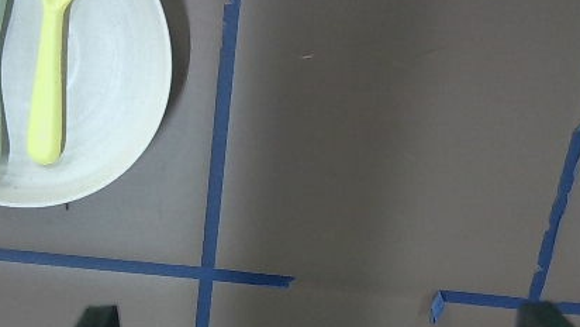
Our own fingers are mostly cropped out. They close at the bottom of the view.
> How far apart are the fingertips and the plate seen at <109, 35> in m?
0.308
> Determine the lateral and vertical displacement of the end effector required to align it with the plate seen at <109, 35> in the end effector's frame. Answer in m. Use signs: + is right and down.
[-0.120, -0.062]
